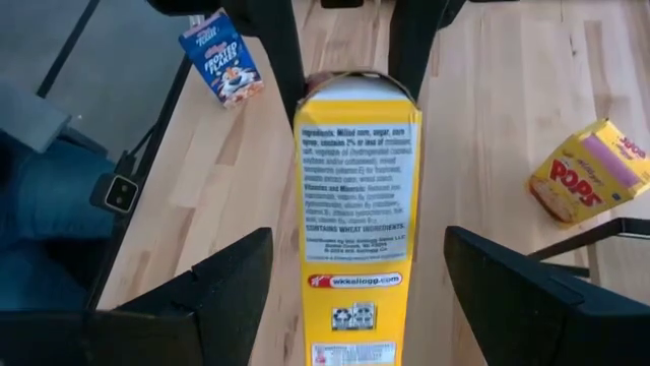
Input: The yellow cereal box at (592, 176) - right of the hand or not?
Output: yes
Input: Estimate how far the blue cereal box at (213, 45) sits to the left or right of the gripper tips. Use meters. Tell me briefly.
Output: Roughly 0.166 m left for the blue cereal box at (213, 45).
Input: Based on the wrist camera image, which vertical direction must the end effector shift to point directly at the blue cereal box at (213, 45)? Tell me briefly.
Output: Needs to go up.
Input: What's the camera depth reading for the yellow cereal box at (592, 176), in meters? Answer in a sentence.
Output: I'd estimate 0.314 m.
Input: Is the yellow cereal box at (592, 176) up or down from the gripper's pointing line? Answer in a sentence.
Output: In the end effector's frame, the vertical direction toward the yellow cereal box at (592, 176) is down.
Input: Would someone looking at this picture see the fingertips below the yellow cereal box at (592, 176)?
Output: Yes.
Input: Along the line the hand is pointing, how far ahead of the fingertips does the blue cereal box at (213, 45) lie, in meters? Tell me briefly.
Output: About 0.371 m, forward only.
